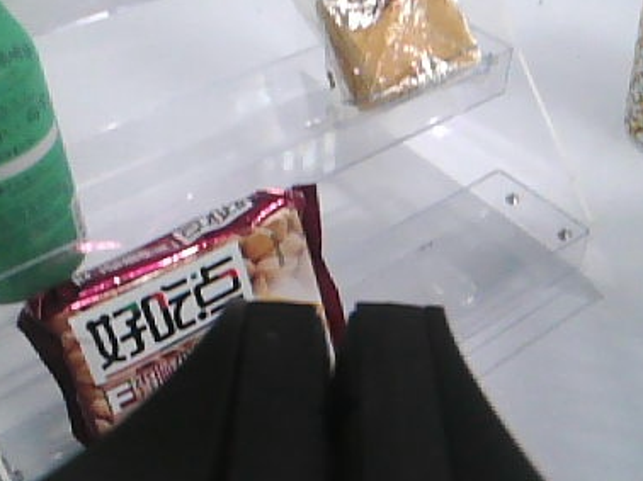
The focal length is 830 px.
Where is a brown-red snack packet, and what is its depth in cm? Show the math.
Pixel: (109, 330)
Edges: (48, 367), (321, 256)
Size in pixels = sqrt((321 - 48)^2 + (367 - 256)^2) = 295 px
Actual size ≈ 13.4 cm
Depth = focal length * actual size / size in pixels = 830 * 13.4 / 295 = 37.7 cm
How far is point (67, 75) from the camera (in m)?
0.73
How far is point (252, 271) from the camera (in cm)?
38.7
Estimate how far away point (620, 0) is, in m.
0.81
